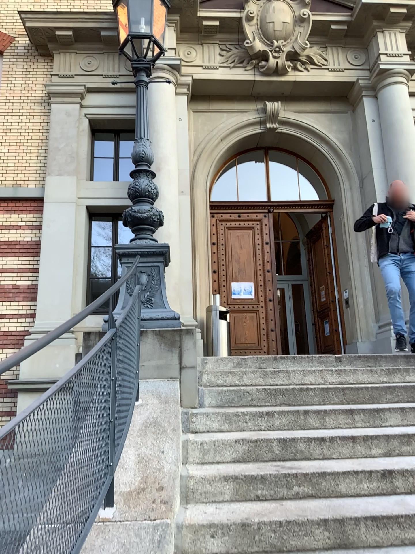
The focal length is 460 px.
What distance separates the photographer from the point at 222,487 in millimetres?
2369

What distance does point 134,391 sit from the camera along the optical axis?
2482 millimetres

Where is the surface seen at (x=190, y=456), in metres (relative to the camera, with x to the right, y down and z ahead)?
(-0.09, 1.07, 2.65)

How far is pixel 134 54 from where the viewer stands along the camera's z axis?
15.1 ft

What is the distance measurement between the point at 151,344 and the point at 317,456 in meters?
1.46

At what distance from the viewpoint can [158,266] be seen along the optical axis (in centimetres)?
394

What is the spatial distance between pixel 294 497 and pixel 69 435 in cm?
125

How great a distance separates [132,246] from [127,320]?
5.35 feet

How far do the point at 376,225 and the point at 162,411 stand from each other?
308 centimetres

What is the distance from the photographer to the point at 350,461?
2572 millimetres

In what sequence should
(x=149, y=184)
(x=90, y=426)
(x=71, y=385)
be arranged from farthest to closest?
(x=149, y=184) > (x=90, y=426) > (x=71, y=385)

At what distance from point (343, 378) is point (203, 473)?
169 centimetres

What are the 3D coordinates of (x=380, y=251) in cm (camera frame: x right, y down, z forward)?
(180, -21, 475)

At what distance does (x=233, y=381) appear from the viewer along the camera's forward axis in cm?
362

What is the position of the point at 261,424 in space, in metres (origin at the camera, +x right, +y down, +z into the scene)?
(0.36, 1.00, 3.01)

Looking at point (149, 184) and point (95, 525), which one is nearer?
point (95, 525)

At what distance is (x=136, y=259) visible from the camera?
388 cm

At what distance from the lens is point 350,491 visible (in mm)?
2383

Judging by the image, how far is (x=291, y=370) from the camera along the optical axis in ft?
12.7

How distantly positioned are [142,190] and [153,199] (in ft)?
0.41

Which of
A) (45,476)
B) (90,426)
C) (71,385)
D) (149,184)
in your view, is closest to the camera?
(45,476)

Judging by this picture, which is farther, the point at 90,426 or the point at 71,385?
the point at 90,426
